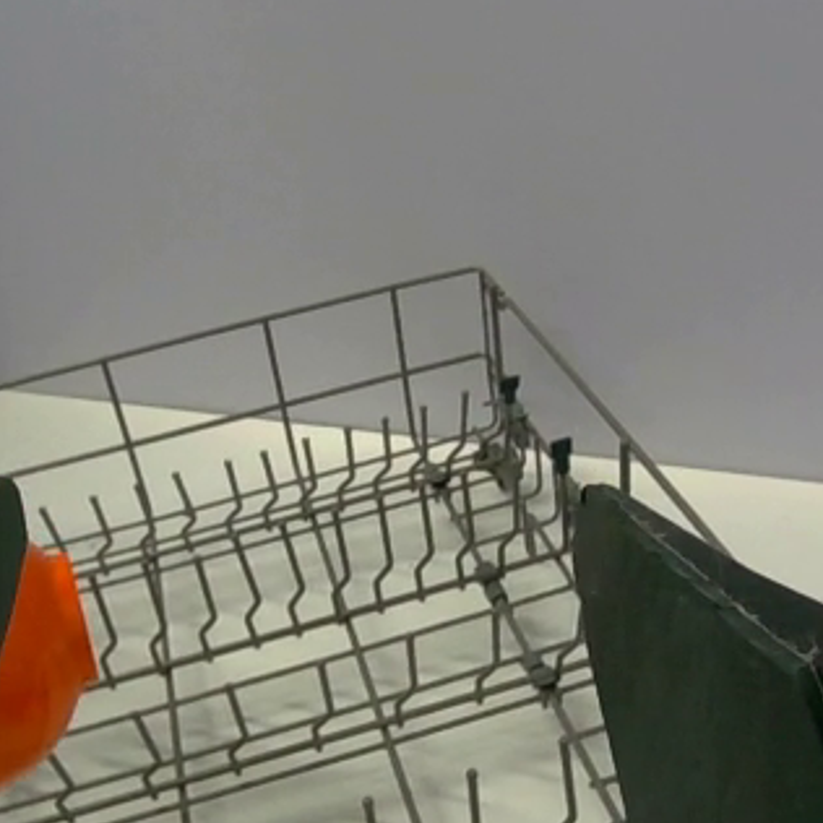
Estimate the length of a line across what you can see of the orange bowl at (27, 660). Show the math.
True size ≈ 7.7 cm
Edges: (16, 780), (72, 571)
Size in the image = √((72 - 16)² + (780 - 571)²) = 216 px
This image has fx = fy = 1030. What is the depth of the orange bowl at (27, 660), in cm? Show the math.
Distance from the camera = focal length × true size / size in the image = 1030 × 7.7 / 216 = 36.7 cm
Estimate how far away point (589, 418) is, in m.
0.738
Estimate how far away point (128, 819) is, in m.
0.534
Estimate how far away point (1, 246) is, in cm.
90.3
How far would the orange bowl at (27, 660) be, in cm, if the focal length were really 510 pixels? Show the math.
Distance from the camera = focal length × true size / size in the image = 510 × 7.7 / 216 = 18.2 cm
